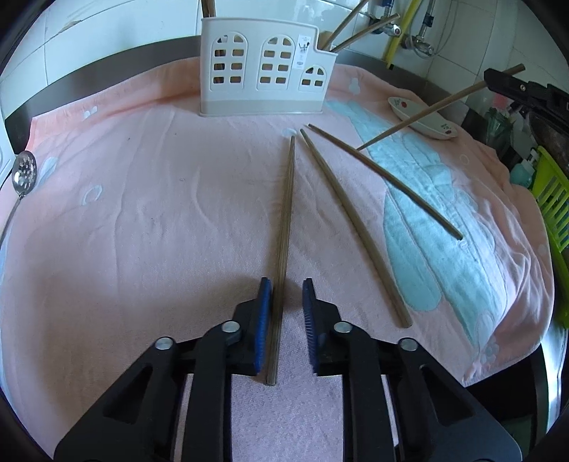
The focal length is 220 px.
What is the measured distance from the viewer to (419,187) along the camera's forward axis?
0.23 m

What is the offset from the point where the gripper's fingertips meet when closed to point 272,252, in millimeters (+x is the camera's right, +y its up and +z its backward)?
(-9, 20, -13)

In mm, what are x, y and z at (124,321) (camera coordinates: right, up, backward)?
(-97, -54, -95)

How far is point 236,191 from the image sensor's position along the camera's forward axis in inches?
6.83

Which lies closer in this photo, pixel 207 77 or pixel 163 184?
pixel 163 184

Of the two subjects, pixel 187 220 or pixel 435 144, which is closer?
pixel 187 220

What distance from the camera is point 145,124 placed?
22.9cm

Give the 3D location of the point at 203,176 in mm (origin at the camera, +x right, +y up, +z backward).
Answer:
(-73, 46, -179)

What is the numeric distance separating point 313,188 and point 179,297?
0.14 m

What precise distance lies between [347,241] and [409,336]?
8.4 cm

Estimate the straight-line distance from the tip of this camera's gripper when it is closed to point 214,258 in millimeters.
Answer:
49

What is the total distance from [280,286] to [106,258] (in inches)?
4.94

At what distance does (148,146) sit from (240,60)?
0.15 metres

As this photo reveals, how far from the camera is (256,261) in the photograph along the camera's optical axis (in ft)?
0.45

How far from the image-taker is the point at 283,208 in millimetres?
169

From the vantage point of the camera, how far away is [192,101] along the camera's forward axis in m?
0.29

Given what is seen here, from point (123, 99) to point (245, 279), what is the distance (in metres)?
0.36

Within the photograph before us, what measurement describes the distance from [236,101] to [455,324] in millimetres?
345

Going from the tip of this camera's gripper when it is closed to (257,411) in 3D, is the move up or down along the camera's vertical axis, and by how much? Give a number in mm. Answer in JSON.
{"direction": "down", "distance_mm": 58}

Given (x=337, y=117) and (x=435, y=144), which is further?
(x=435, y=144)

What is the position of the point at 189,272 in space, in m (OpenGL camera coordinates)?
(-0.060, -0.026, -0.125)

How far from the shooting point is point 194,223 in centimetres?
14.8

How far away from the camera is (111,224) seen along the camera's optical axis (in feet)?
0.43

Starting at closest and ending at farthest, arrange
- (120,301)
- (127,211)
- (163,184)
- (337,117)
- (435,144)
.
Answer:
1. (120,301)
2. (127,211)
3. (163,184)
4. (337,117)
5. (435,144)

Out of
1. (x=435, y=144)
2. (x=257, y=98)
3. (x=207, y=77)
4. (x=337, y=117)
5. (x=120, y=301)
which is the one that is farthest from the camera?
(x=435, y=144)

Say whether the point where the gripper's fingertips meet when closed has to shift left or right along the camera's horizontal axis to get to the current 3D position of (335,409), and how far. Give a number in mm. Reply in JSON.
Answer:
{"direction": "right", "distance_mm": 26}

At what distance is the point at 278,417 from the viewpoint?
8.1cm
